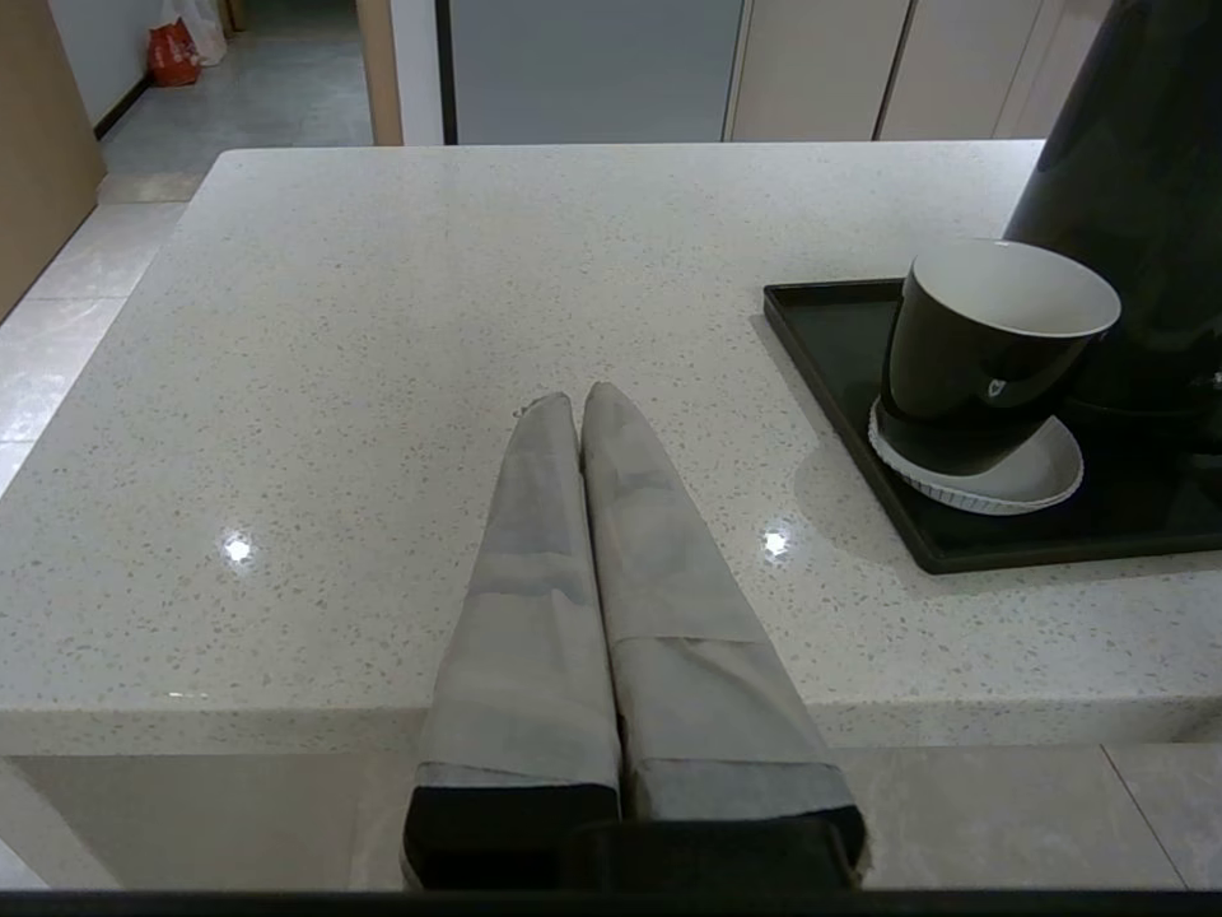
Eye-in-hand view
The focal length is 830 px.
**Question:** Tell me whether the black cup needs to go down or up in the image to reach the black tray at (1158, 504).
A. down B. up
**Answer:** A.

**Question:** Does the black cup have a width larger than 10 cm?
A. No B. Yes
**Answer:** A.

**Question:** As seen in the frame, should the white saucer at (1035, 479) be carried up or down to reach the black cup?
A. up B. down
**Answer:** A.

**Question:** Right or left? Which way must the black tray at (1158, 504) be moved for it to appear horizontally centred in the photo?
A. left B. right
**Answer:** A.

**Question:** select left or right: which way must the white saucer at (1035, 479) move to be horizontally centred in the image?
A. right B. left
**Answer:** B.

